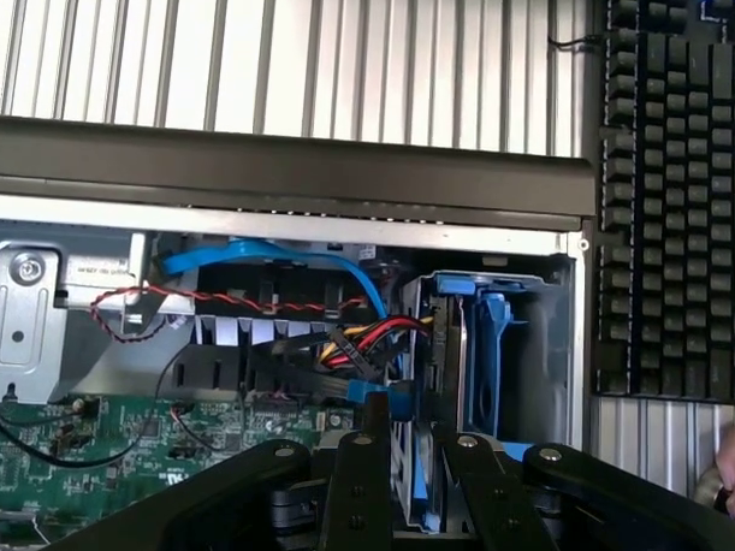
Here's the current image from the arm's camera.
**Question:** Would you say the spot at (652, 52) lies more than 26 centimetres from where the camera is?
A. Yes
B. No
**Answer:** A. Yes

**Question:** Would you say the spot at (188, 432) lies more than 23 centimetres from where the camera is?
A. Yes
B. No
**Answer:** A. Yes

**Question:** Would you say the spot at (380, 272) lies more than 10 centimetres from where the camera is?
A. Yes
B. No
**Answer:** A. Yes

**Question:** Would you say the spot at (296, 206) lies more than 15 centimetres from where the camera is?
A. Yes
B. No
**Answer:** A. Yes

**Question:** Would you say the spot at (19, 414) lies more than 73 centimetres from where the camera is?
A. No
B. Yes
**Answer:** A. No

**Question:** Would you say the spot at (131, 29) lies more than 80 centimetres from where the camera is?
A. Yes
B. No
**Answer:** B. No

